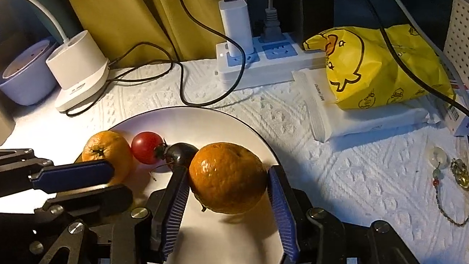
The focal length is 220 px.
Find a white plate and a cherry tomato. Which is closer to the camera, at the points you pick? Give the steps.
White plate: pixel (224, 262), depth ≈ 11.1 cm
Cherry tomato: pixel (148, 146), depth ≈ 16.2 cm
Comparison: 11.1 < 16.2
Closer: white plate
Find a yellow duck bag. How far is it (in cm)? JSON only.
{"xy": [364, 76], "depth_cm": 14.2}
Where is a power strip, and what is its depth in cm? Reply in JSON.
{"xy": [272, 63], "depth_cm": 22.3}
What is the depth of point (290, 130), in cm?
18.5
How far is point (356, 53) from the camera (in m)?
0.148
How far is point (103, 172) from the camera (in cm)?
13.3
